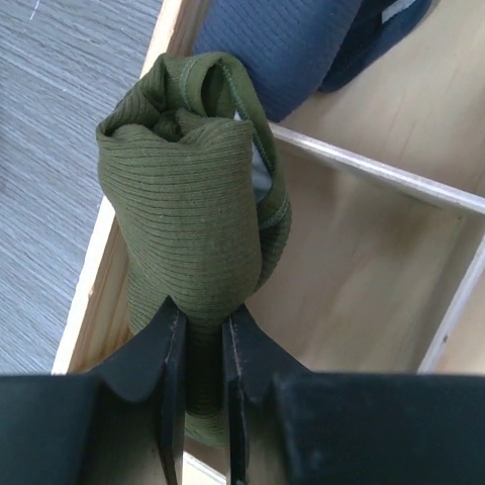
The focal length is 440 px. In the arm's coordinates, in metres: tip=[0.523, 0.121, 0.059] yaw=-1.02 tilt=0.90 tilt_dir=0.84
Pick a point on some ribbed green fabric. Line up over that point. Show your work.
Ribbed green fabric: pixel (203, 236)
Where the gripper would land: (234, 288)
Error right in the picture ≈ 0.014 m (measured parallel to the ground, though from here the point appears left of the landing spot)
Error up in the picture ≈ 0.022 m
Picture right, in the arm's axes = (cos(yaw), sin(yaw)) = (cos(-1.02), sin(-1.02)) = (0.523, -0.852)
Picture up, in the arm's axes = (-sin(yaw), cos(yaw)) = (0.852, 0.523)
Move = error right × picture right + error up × picture up = 0.014 × (0.523, -0.852) + 0.022 × (0.852, 0.523) = (0.026, 0.000) m
Target = tip + move = (0.523, 0.121) + (0.026, 0.000) = (0.549, 0.121) m
Distance to move = √(0.026² + 0.000²) = 0.026 m
Already lined up (within 0.02 m)? 0.026 ≥ 0.02, so no
